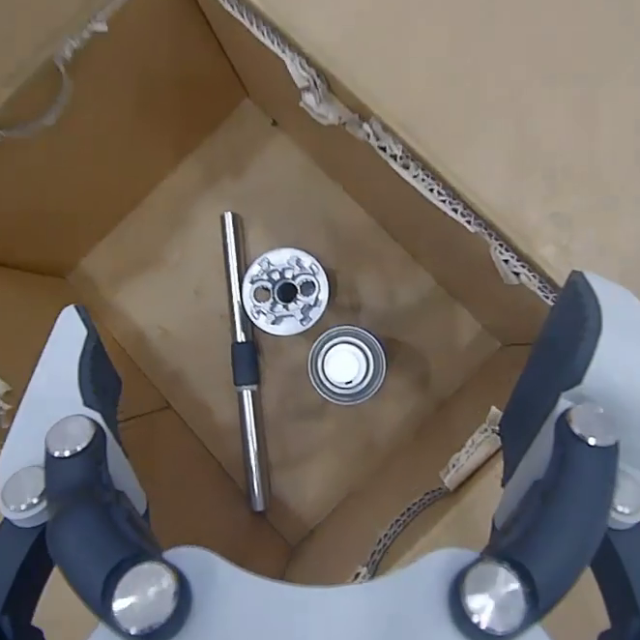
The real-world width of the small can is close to 6 cm.
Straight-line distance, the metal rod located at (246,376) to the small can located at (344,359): 7 cm.
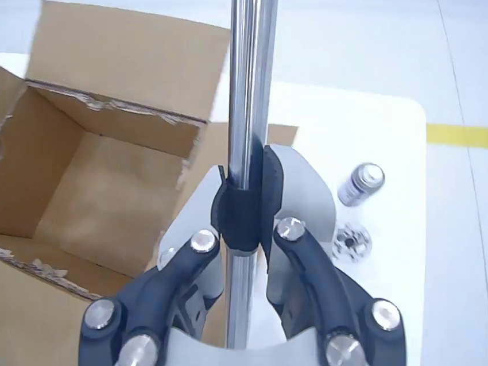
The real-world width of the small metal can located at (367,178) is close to 4 cm.
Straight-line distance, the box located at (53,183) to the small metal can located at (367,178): 53 cm.
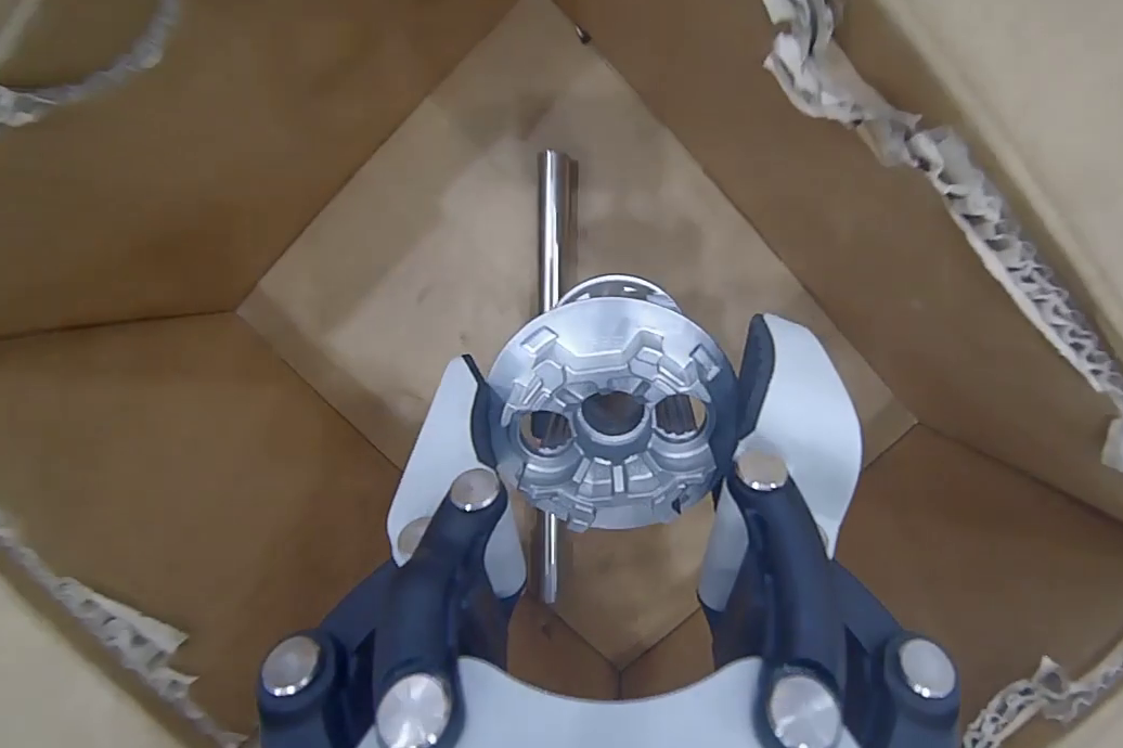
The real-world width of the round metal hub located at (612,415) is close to 6 cm.
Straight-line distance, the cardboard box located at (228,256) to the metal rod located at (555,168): 15 cm.
